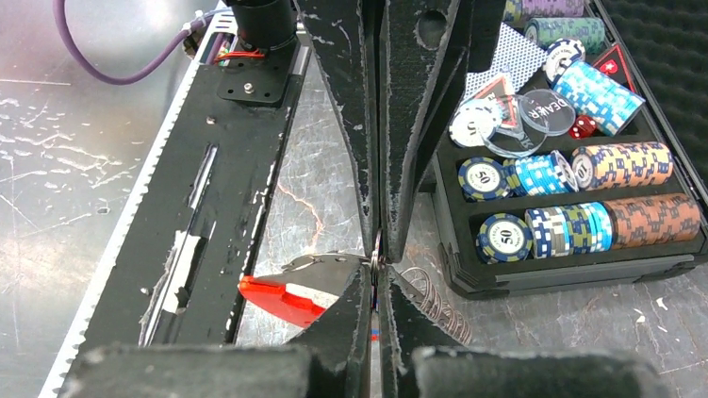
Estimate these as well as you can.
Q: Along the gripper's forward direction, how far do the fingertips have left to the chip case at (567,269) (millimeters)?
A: 83 millimeters.
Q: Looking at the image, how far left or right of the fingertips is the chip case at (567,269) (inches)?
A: Right: 5.5 inches.
